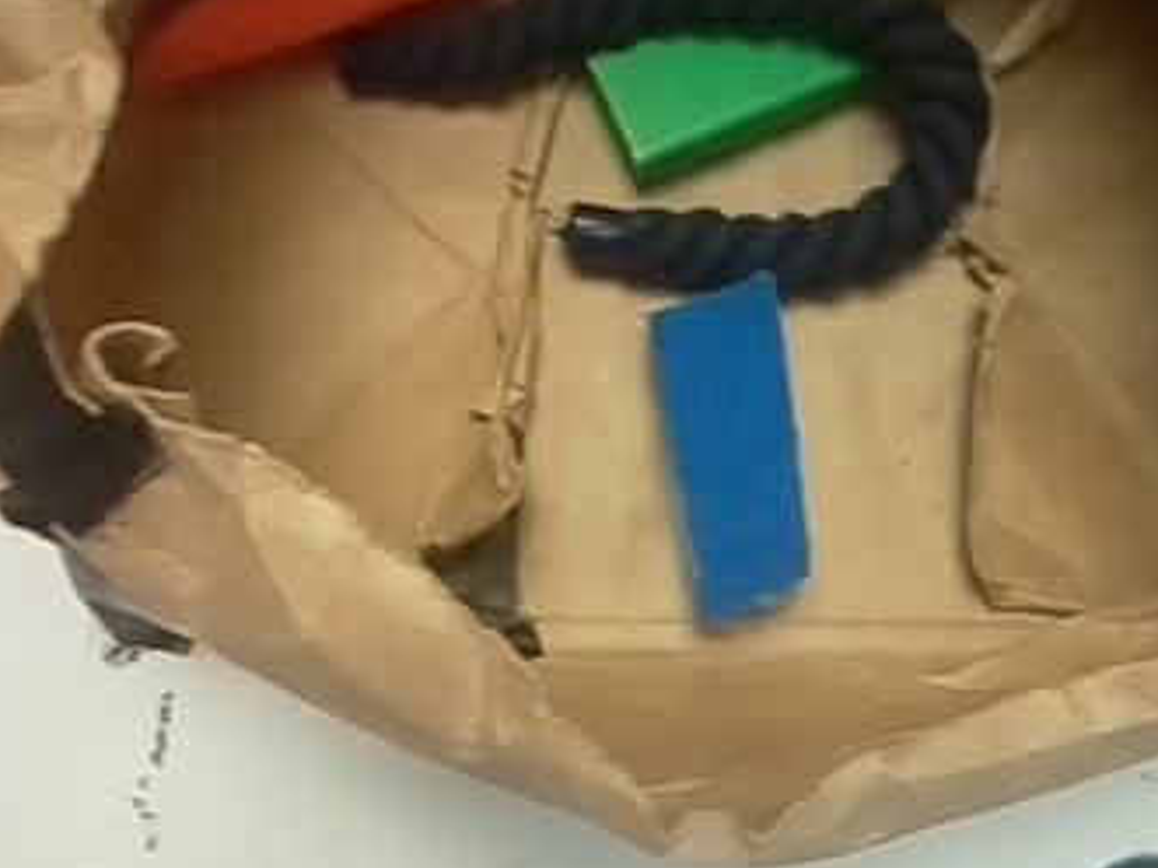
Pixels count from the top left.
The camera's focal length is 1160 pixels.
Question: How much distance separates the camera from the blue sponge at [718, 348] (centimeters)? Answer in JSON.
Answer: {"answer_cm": 25.0}

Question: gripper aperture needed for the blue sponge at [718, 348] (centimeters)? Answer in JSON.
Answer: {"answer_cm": 2.6}

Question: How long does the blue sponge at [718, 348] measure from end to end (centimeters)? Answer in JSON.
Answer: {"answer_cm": 6.9}

